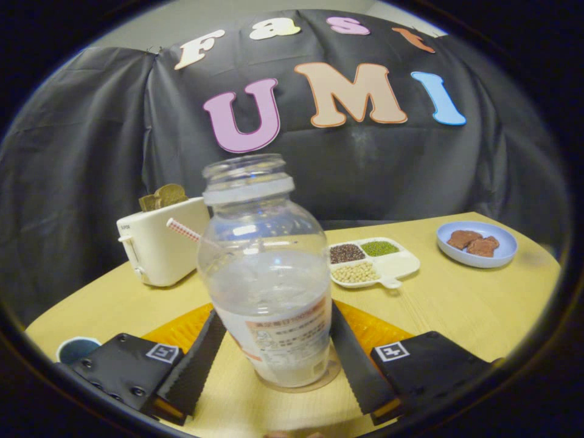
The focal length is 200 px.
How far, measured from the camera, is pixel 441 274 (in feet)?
0.734

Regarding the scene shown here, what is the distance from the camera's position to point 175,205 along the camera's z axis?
35.1 cm

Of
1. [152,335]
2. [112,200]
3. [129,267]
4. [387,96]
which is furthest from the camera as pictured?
[112,200]

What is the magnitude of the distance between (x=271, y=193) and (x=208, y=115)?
29.32 inches

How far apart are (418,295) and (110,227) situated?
90.8 cm

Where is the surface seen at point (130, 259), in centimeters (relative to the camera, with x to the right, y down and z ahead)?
(-31.4, 8.7, 28.7)

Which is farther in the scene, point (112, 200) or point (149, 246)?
point (112, 200)

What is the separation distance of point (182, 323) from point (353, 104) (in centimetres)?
69.1

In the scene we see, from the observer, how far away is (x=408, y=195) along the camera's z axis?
55.4cm

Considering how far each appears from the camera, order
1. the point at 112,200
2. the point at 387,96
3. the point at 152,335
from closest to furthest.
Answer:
the point at 152,335 < the point at 387,96 < the point at 112,200

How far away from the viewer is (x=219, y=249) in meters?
0.083

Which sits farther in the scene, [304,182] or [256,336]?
[304,182]

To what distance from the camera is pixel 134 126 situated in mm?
576

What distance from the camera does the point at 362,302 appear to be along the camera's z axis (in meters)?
0.210

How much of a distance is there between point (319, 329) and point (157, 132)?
3.141 feet

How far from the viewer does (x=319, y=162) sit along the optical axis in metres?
0.587

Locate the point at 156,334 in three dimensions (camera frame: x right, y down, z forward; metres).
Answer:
(-0.076, 0.075, 0.074)

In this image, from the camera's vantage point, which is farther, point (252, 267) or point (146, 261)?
point (146, 261)

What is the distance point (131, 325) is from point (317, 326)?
0.957 feet

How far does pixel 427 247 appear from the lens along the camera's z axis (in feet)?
1.013

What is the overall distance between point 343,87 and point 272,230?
2.180 ft

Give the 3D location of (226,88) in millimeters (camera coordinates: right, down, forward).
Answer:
(-234, -567, 563)

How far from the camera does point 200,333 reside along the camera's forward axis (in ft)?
0.273
